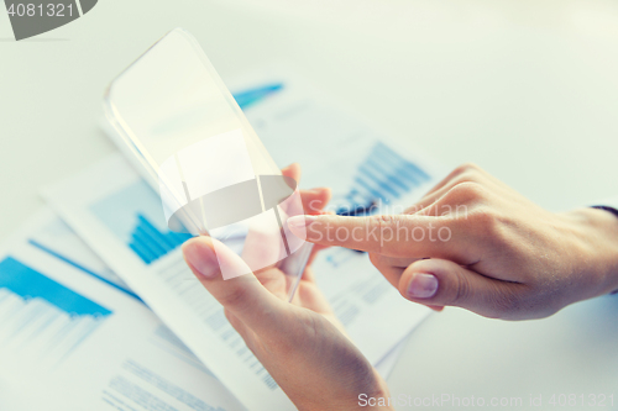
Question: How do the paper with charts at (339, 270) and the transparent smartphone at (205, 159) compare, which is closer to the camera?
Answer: the transparent smartphone

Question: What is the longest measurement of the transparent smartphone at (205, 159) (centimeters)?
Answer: 13.3 centimeters

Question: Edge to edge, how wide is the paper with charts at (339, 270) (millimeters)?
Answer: 203 millimeters

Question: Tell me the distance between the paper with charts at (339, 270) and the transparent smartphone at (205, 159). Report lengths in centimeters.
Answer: 11.7 centimeters

